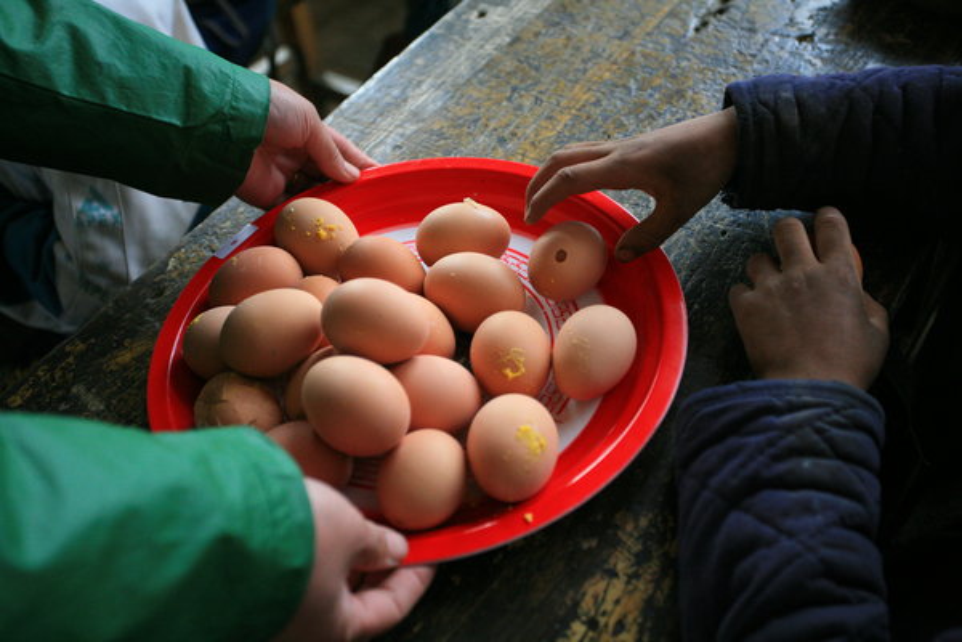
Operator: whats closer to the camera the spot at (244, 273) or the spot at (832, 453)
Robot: the spot at (832, 453)
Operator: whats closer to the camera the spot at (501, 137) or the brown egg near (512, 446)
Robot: the brown egg near (512, 446)
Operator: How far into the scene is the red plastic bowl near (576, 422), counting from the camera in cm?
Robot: 48.2 cm
